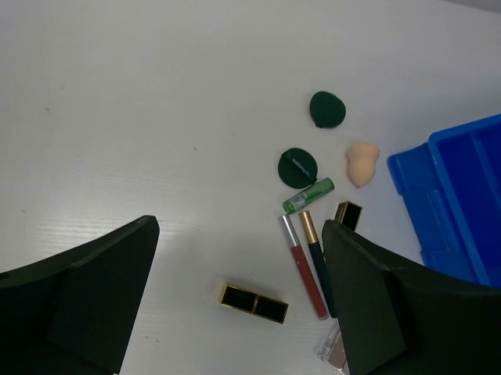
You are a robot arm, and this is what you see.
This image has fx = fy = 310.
I wonder which is closer to the gripper fingertips, the black-gold lipstick tube at (315, 250) or the peach egg-shaped sponge at (362, 155). Tell me briefly. -> The black-gold lipstick tube — that one's closer.
How far does the blue tray at (462, 230) lie from the point of view of this shot? Use meters. Tell me briefly. -> About 0.337 m from the camera.
Would a move to the left bring the gripper in line with the blue tray at (462, 230)? Return a boolean. -> False
